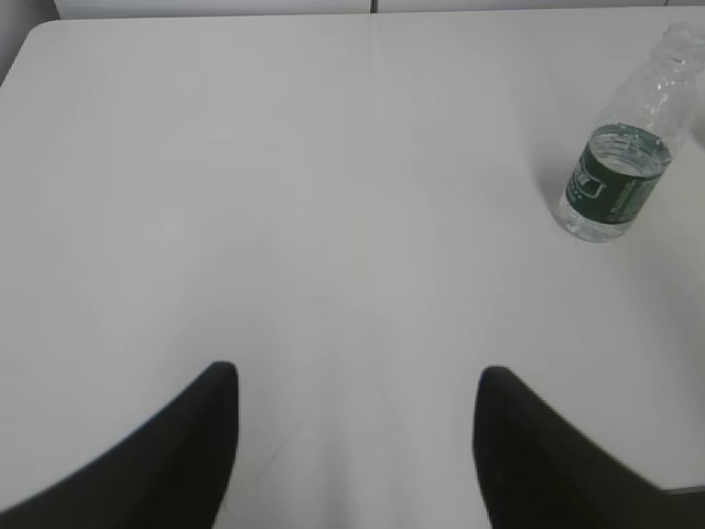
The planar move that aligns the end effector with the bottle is 18.3 cm to the right and 1.9 cm up.
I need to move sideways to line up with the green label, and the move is 17.6 cm to the right.
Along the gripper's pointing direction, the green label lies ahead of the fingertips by 28.0 cm.
